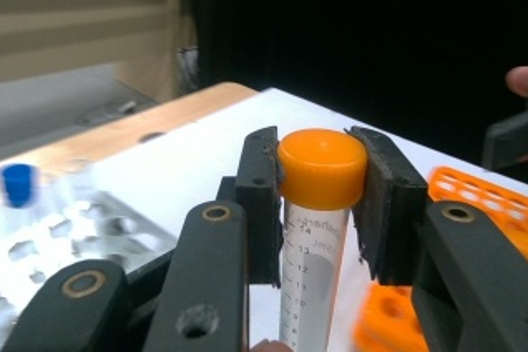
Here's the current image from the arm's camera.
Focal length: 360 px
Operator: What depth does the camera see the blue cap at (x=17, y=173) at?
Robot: About 18.3 centimetres.
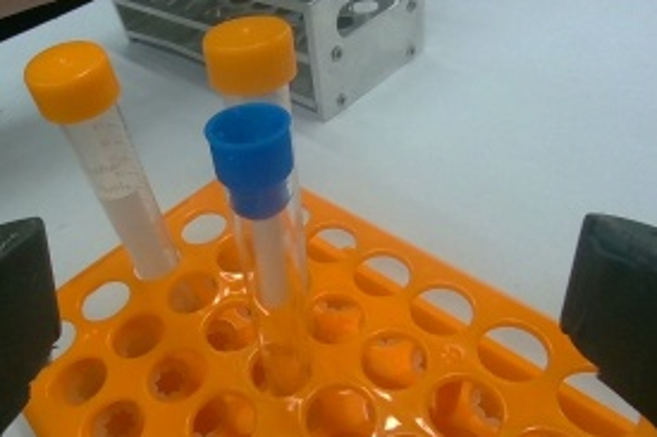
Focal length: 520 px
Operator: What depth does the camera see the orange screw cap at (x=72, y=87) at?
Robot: About 12.2 centimetres.
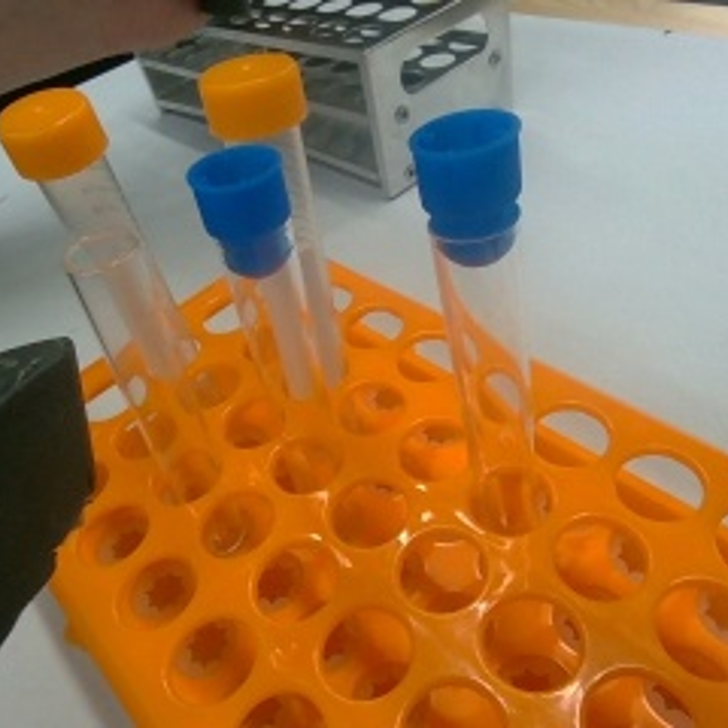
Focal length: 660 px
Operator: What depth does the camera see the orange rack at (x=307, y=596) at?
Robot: About 15.1 centimetres.
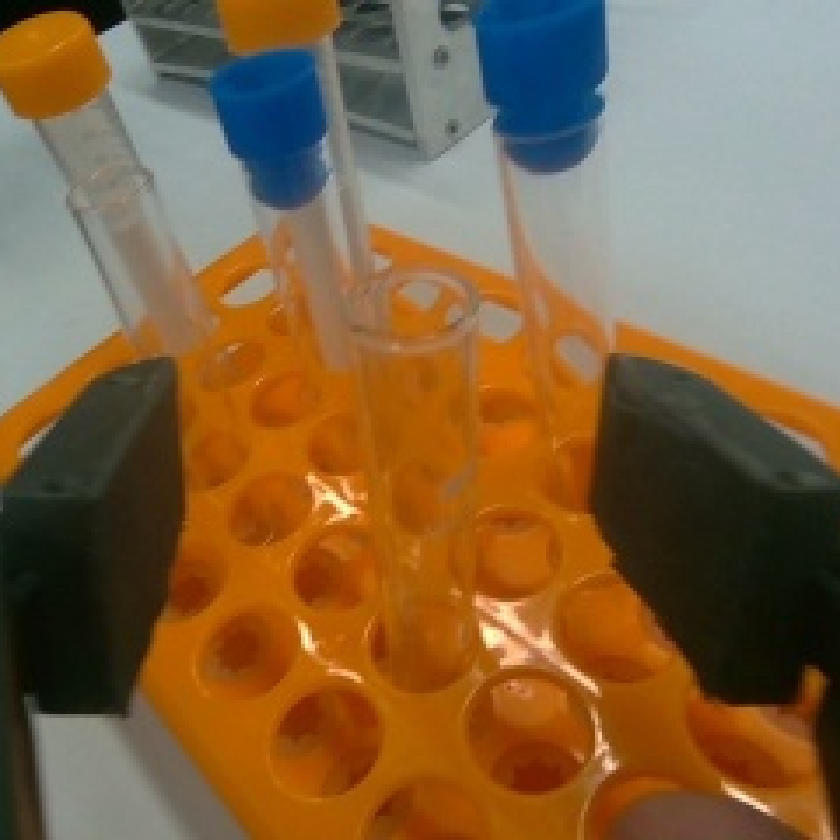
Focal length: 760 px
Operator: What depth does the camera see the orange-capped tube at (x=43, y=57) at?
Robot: About 13.7 centimetres.
